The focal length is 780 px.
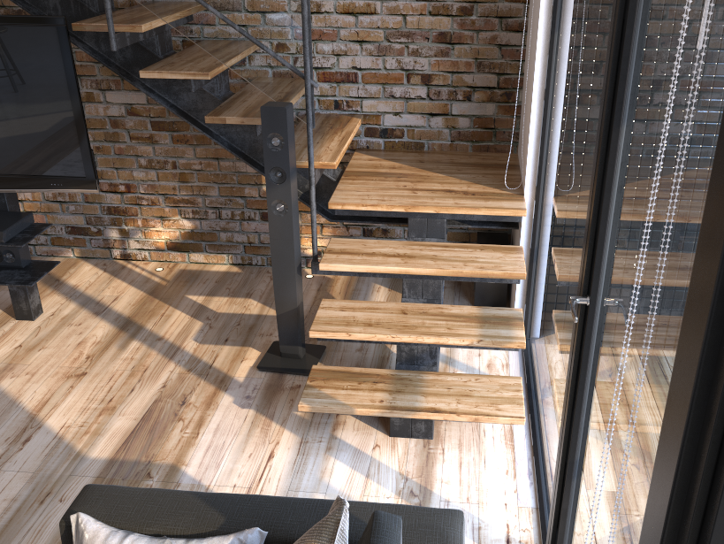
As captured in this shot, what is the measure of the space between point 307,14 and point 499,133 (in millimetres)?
1470

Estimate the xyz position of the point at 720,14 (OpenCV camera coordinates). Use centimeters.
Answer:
(51, -37, 112)

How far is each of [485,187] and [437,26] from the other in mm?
921

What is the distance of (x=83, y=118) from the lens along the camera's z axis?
3.47m

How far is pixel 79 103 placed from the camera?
136 inches

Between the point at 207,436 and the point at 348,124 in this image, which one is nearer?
the point at 207,436

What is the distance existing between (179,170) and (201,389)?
1.55 m

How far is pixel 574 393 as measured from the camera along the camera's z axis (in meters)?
2.15

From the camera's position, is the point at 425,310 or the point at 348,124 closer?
the point at 425,310

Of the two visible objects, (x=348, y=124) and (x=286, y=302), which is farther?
(x=348, y=124)

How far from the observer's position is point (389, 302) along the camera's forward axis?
135 inches

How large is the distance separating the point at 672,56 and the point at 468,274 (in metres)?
1.97

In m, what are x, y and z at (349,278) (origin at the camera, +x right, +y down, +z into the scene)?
(-0.07, 0.04, 4.57)

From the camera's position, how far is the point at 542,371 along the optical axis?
9.98 ft

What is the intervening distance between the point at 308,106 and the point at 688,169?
2.21 metres

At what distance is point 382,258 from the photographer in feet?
11.2

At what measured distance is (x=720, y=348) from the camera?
920mm

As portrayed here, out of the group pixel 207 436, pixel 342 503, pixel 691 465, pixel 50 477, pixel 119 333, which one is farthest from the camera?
pixel 119 333

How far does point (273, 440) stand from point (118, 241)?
2151 mm

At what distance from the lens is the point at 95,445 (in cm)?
315

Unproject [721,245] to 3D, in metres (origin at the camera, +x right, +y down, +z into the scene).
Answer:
(0.41, -0.03, 0.88)

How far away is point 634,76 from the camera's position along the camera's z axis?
1.69m

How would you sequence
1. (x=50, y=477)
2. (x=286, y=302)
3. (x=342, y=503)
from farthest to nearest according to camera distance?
(x=286, y=302)
(x=50, y=477)
(x=342, y=503)
